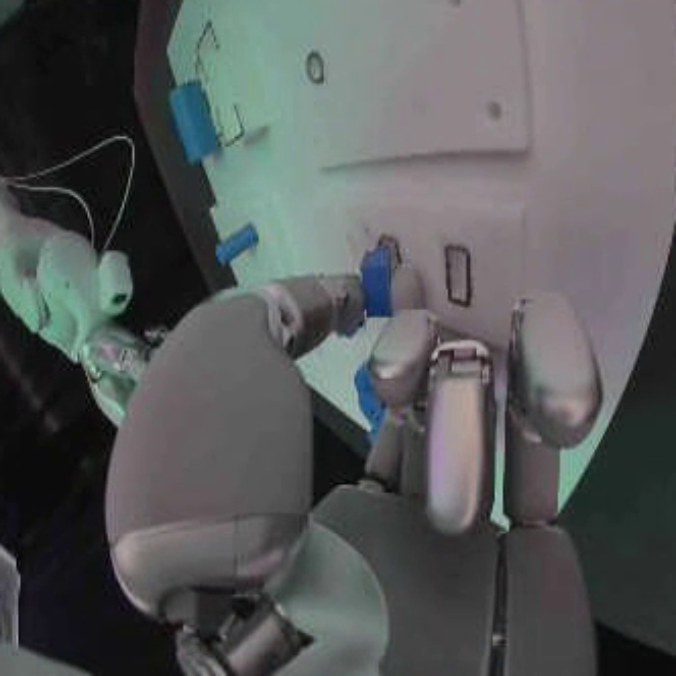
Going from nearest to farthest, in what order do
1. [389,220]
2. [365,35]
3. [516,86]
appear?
[516,86]
[365,35]
[389,220]

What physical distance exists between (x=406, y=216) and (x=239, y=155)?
0.552 feet

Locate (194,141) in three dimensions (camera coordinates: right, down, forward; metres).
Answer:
(-0.130, -0.140, 0.204)

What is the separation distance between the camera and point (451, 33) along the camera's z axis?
61 millimetres

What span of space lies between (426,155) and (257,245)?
0.602 feet

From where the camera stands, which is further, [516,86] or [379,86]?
[379,86]

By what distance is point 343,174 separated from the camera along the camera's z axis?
0.137 m

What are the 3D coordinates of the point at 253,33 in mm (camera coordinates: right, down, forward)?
(-50, -139, 116)

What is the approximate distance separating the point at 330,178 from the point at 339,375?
0.551 ft

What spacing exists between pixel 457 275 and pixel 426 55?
0.229 ft

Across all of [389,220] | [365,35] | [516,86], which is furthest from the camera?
[389,220]

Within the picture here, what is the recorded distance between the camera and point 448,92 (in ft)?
0.238

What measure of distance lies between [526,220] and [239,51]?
0.176m

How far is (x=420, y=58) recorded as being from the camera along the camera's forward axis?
7.2 cm

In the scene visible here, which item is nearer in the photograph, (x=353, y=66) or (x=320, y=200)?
(x=353, y=66)

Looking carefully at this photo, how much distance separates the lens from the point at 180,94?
0.183 m

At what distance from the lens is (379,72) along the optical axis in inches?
3.37

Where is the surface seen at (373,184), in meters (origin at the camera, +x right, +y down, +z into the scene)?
(0.017, -0.061, 0.127)

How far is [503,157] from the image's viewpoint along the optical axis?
76 mm

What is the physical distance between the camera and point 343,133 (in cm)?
11.4

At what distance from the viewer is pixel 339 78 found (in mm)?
99

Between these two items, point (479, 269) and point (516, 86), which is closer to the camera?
point (516, 86)

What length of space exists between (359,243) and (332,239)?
2.5cm
